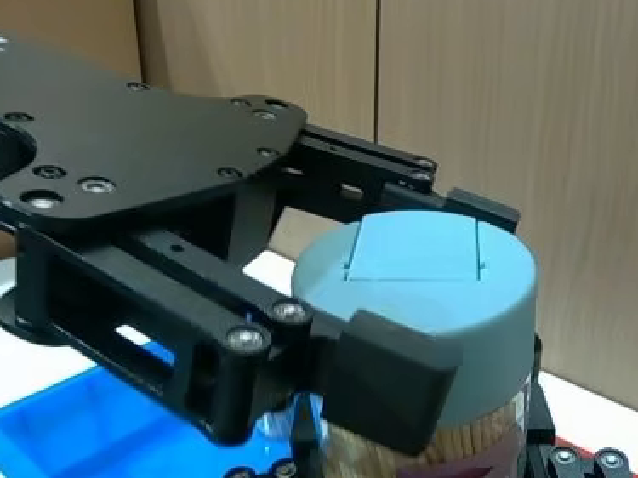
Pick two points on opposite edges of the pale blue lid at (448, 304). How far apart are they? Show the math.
Actual size ≈ 4.3 cm
Edges: (356, 223), (529, 375)
Apparent size = √((529 − 356)² + (375 − 223)²) = 230 px
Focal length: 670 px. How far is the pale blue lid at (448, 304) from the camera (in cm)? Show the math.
Distance = focal length × actual size ÷ apparent size = 670 × 4.3 ÷ 230 = 12.5 cm
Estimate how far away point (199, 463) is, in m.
0.505
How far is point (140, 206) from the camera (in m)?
0.110
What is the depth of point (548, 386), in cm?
61.7
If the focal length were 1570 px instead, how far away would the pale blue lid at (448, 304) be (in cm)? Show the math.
Distance = focal length × actual size ÷ apparent size = 1570 × 4.3 ÷ 230 = 29.4 cm
